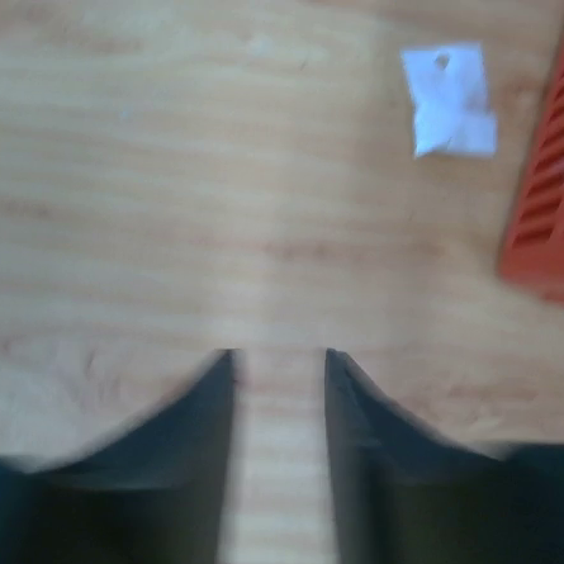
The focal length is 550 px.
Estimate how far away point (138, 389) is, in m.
0.277
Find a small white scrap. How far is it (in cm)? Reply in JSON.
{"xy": [454, 123], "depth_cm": 31.6}
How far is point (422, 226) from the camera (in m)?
0.310
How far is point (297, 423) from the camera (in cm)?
29.0
